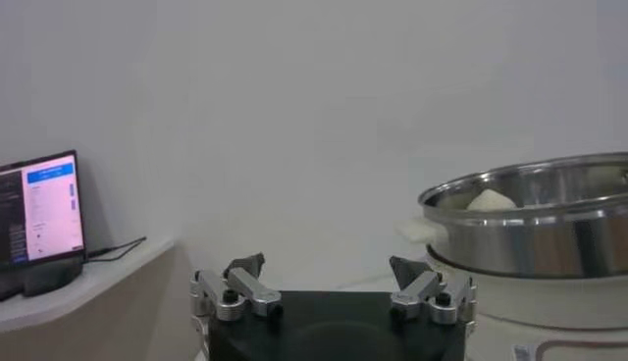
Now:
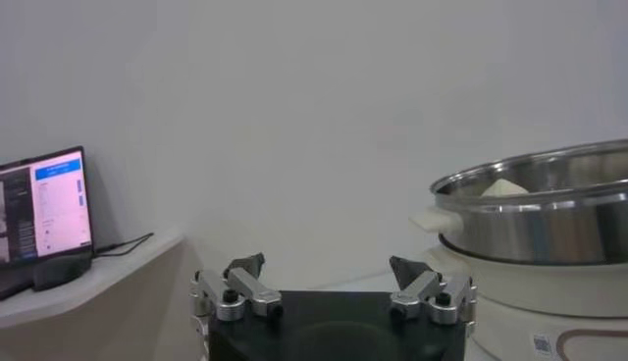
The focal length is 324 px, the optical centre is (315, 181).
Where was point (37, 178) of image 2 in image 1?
[29, 181]
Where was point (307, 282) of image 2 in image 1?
[299, 287]
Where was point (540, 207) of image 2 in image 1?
[523, 222]
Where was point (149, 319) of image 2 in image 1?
[141, 323]
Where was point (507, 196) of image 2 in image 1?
[492, 211]
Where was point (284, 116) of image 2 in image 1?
[278, 123]
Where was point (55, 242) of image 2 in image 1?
[46, 246]
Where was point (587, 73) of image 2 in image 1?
[573, 85]
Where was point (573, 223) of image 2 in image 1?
[555, 238]
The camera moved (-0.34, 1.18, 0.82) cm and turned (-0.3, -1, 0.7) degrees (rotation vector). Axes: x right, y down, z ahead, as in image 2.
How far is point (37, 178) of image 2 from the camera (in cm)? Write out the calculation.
Same point in image 1: (29, 181)
Lens distortion: small
Without the rotation = (29, 181) rotated by (0.3, 1, -0.7) degrees = (39, 183)
Shift in y = 183 − 178 = 5 px, too small to triangulate
Depth ≈ 74.7 cm
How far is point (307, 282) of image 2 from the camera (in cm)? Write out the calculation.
Same point in image 1: (299, 287)
Lens distortion: small
Without the rotation = (299, 287) rotated by (0.3, 1, -0.7) degrees = (306, 285)
Shift in y = 285 − 282 = 3 px, too small to triangulate
Depth ≈ 76.7 cm
